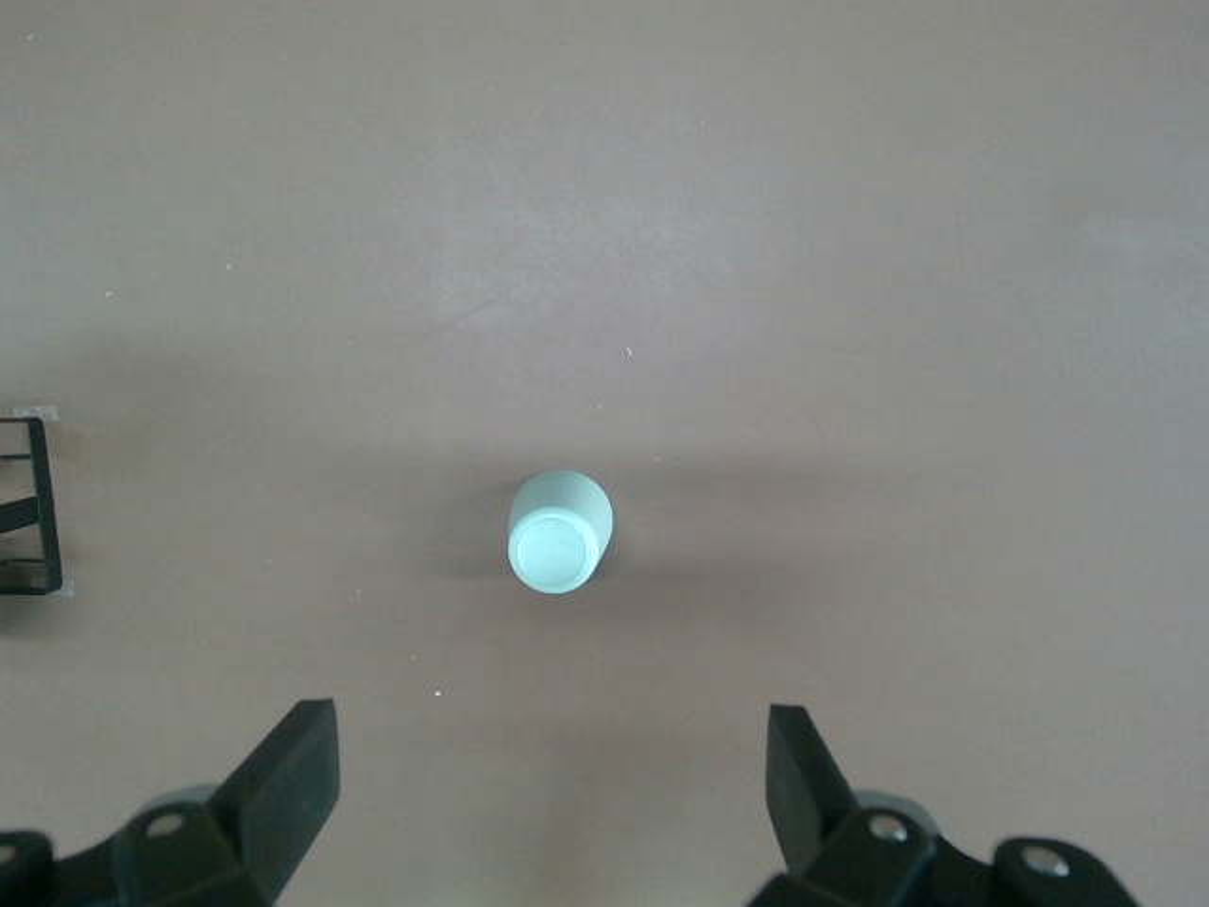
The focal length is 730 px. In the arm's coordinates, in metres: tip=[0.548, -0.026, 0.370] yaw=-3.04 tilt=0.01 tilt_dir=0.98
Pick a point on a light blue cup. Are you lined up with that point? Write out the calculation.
Light blue cup: at (560, 524)
Spot straight below the gripper: (594, 473)
Gap right in the image ≈ -0.020 m
Gap up in the image ≈ -0.019 m
Image right, in the arm's axes = (cos(yaw), sin(yaw)) = (cos(-3.04), sin(-3.04)) = (-0.995, -0.101)
Image up, in the arm's axes = (-sin(yaw), cos(yaw)) = (0.101, -0.995)
Move = gap right × image right + gap up × image up = -0.020 × (-0.995, -0.101) + (-0.019) × (0.101, -0.995) = (0.018, 0.021) m
New position = tip + move = (0.548, -0.026) + (0.018, 0.021) = (0.566, -0.005) m
Distance to move = √(0.018² + 0.021²) = 0.028 m
Lined up (within 0.02 m)? 0.028 ≥ 0.02, so no
